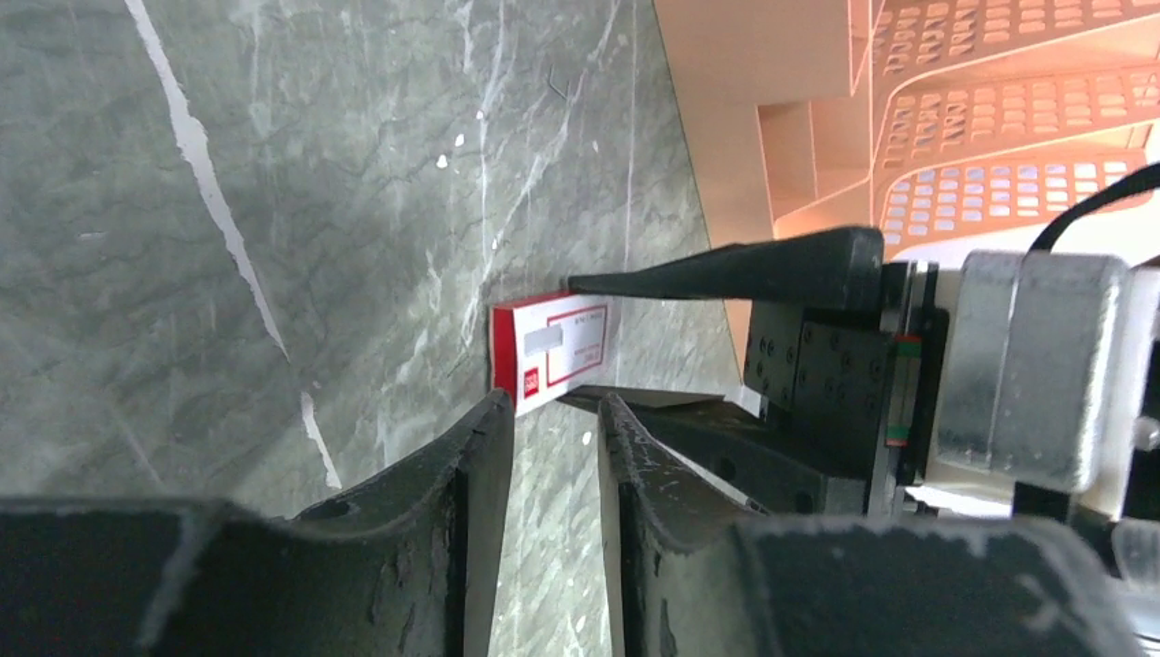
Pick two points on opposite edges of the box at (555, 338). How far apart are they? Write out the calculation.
Actual size ≈ 4.0 cm
Edge pixels: (552, 293), (559, 396)
Size in the image = √((559 − 552)² + (396 − 293)²) = 103 px
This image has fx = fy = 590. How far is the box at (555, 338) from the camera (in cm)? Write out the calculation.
Distance from the camera = focal length × actual size / size in the image = 590 × 4.0 / 103 = 22.9 cm
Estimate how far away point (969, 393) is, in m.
0.111
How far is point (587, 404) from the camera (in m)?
0.231
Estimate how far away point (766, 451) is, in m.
0.183
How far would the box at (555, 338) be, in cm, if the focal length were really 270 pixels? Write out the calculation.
Distance from the camera = focal length × actual size / size in the image = 270 × 4.0 / 103 = 10.5 cm
